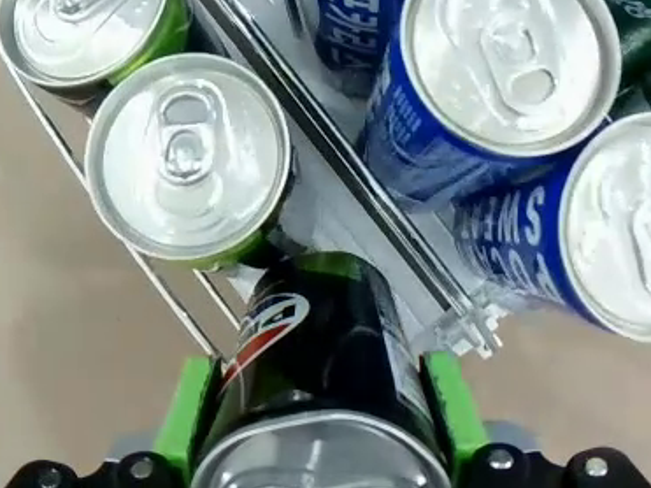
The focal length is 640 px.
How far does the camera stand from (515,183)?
0.519 feet

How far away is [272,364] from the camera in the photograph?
0.126 metres

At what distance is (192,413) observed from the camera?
12.5 centimetres

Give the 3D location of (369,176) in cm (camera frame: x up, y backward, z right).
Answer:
(2.8, -26.5, 1.9)

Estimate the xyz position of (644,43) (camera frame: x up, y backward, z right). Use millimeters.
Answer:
(57, -162, 94)

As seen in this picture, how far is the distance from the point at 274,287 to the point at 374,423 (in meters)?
0.070

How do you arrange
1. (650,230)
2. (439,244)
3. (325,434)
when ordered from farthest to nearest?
(439,244), (650,230), (325,434)

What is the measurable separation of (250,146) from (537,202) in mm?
70

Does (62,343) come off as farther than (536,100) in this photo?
Yes

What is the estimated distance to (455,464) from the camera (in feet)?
0.367

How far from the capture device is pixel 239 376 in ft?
0.424

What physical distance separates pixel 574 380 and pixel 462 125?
0.190m

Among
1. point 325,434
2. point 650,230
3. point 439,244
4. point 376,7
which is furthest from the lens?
point 439,244

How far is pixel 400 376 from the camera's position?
127mm

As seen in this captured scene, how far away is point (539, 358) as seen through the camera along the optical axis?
27.5 centimetres

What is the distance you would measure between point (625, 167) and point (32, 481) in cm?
13.5

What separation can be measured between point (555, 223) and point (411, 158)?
5.2 centimetres

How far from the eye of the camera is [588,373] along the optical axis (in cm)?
27.5

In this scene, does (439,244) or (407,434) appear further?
(439,244)

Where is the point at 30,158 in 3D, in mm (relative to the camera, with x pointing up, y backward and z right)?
(39, -279, -142)

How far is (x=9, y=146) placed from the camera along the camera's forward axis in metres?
0.279

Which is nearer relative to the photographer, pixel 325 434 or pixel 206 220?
pixel 325 434

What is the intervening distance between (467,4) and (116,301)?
21.2 cm
